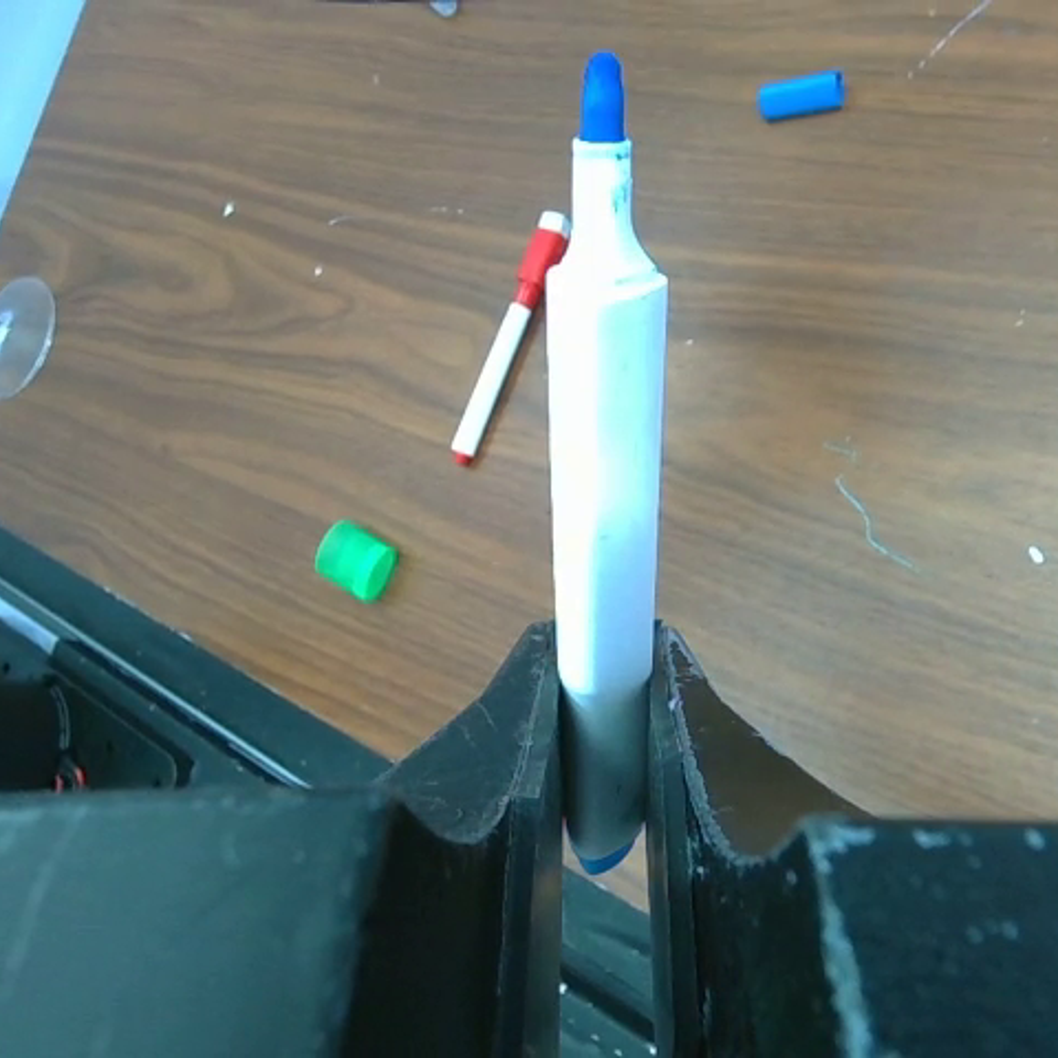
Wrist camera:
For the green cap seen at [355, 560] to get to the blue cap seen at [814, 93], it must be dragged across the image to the right.
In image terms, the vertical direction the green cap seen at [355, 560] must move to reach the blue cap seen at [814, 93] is up.
